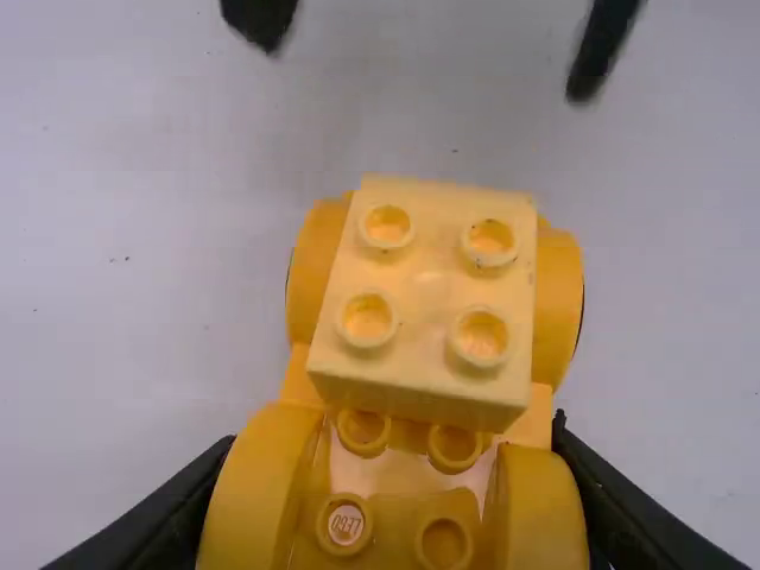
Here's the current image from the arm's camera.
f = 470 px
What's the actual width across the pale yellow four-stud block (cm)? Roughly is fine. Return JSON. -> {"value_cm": 3}
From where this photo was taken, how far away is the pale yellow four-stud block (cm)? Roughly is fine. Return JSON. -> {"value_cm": 7}
